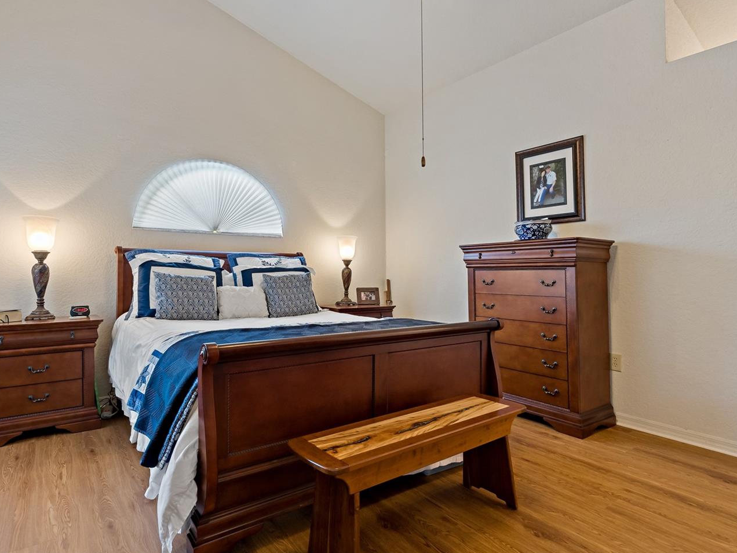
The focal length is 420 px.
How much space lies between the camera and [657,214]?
2.80 meters

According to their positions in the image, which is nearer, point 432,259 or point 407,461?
point 407,461

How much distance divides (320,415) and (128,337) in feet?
4.76

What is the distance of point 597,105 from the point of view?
10.1ft

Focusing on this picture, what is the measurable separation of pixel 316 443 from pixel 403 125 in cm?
392

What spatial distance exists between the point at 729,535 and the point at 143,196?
3836 mm

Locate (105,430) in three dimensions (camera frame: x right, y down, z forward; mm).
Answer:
(-1716, 1005, 2612)

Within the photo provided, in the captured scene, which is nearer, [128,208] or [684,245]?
[684,245]

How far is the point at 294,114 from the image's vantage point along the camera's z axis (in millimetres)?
4127

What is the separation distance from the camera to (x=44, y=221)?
2.59 meters

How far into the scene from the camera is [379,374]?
1.83 meters

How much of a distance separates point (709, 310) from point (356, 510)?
8.00 feet

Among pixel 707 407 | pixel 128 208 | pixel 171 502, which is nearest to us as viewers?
pixel 171 502

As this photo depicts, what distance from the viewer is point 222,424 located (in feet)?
4.62

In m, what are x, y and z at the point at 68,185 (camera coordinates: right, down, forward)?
(-2.17, -0.65, 2.92)

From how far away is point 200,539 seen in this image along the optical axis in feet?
4.42

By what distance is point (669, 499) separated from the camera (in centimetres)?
195

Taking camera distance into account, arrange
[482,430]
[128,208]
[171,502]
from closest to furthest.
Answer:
[171,502] → [482,430] → [128,208]

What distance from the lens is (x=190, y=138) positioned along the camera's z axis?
3.47m

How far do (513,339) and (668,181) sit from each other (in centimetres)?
133

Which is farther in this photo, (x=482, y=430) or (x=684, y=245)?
(x=684, y=245)

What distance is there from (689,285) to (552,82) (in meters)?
1.70

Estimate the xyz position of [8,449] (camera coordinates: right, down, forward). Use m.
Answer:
(-2.08, 1.00, 2.27)
